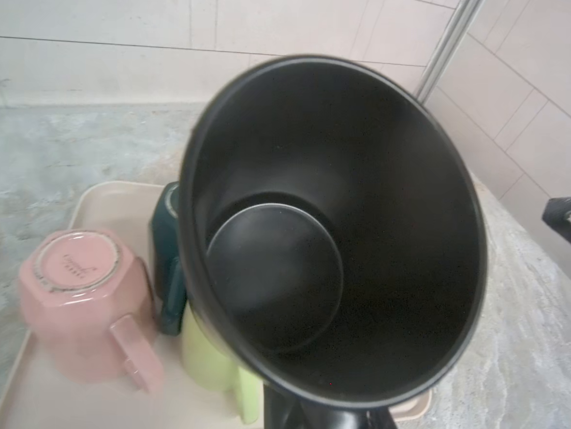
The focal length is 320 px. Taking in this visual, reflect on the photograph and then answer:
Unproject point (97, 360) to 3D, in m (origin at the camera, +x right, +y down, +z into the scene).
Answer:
(-0.140, 0.105, 0.268)

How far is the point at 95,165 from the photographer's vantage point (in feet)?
1.479

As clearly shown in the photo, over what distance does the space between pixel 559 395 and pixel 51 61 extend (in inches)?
31.03

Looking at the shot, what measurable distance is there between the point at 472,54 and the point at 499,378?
640 millimetres

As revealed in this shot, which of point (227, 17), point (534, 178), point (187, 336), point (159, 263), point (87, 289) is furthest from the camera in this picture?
point (534, 178)

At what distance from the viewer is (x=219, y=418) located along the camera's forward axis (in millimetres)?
296

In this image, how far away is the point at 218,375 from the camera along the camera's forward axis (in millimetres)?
282

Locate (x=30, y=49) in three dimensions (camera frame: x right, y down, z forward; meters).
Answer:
(-0.312, -0.192, 0.469)

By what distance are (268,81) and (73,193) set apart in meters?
0.407

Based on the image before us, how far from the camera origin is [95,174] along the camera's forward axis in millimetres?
442

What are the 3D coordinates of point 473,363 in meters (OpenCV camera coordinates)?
(0.241, 0.179, 0.375)

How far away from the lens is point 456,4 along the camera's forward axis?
67.1 centimetres

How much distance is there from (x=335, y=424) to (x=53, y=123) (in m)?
0.536

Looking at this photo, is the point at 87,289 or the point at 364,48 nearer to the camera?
the point at 87,289

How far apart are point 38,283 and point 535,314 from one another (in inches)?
23.34

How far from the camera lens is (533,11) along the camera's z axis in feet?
1.867

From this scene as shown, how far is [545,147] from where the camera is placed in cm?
58.1

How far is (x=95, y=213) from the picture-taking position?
0.403 metres

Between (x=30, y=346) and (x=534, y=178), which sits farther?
(x=534, y=178)

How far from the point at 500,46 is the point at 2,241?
85.2cm

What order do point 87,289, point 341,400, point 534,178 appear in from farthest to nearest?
point 534,178
point 87,289
point 341,400

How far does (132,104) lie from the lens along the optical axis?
0.562 meters

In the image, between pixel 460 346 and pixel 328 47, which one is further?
pixel 328 47
